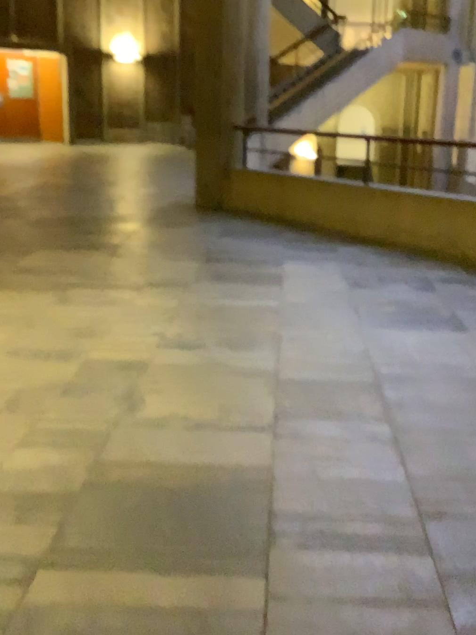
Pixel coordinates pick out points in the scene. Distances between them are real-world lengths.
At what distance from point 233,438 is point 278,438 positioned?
0.17 metres

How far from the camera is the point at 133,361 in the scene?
11.7ft

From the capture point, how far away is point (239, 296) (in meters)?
4.69

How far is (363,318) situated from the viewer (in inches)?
171

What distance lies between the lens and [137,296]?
4615 millimetres

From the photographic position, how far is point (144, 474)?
254 centimetres

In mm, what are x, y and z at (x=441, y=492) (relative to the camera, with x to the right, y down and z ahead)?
(652, 557, 2455)

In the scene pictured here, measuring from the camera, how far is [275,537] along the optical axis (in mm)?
2193

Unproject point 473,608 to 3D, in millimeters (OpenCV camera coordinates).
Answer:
(580, 715, 1905)

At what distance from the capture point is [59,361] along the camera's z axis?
356 cm

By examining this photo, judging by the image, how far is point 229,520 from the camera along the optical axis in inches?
89.7

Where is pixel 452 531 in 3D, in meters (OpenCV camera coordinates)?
(0.62, 0.62, 2.24)

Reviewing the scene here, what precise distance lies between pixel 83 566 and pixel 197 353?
5.56 ft

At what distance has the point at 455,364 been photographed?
3631mm
